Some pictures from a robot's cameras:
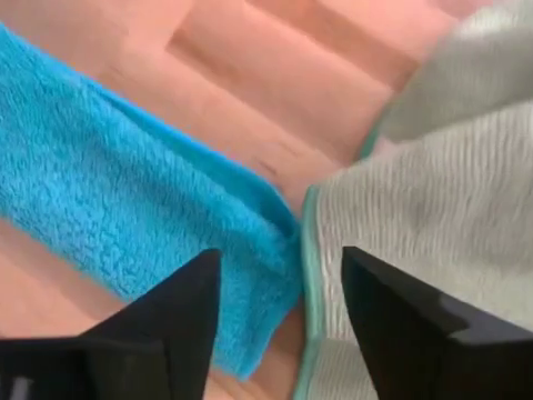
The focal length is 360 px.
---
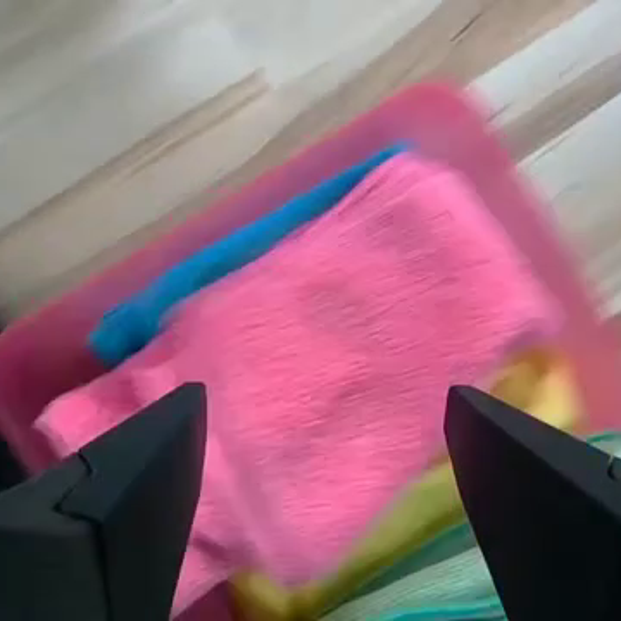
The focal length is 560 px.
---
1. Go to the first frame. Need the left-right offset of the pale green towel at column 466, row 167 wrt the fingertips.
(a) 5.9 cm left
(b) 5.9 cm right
b
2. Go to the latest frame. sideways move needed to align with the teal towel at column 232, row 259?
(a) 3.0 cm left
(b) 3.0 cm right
a
